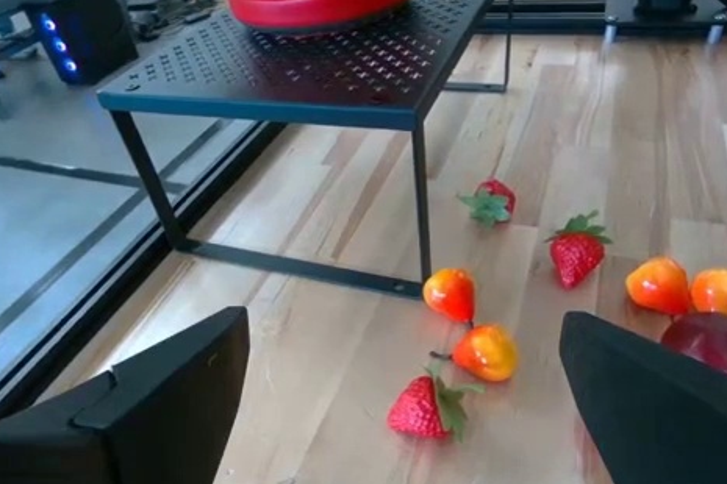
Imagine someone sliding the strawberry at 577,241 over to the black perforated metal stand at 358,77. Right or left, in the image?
Left

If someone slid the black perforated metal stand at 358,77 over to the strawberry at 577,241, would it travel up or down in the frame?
Down

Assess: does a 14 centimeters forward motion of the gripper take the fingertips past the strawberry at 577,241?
No

